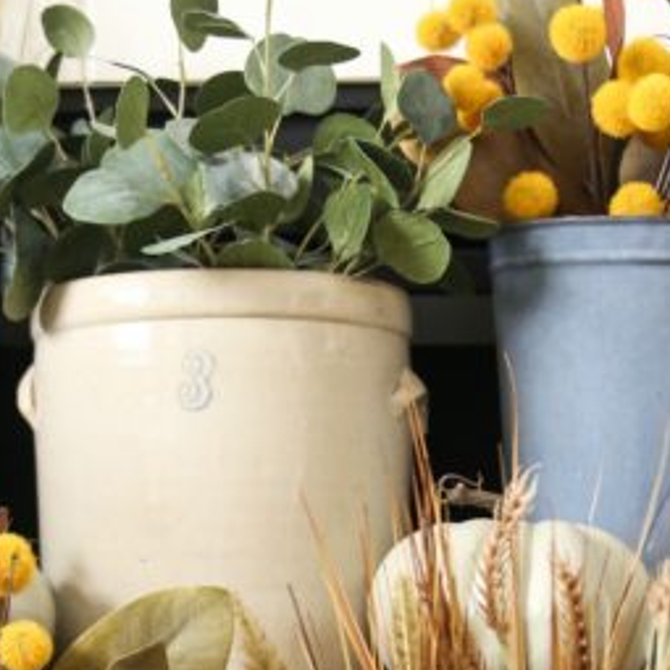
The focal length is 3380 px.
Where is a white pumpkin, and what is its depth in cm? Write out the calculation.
Location: (537, 579)
Edge pixels: (374, 581), (647, 605)
Apparent size = sqrt((647 - 374)^2 + (605 - 581)^2) = 274 px
True size: about 17.5 cm
Distance from the camera = focal length * true size / apparent size = 3380 * 17.5 / 274 = 215.9 cm
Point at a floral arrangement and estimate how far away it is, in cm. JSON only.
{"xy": [198, 148], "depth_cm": 223.0}
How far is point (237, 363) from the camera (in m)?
2.234
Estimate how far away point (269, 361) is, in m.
2.237
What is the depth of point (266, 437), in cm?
224.6
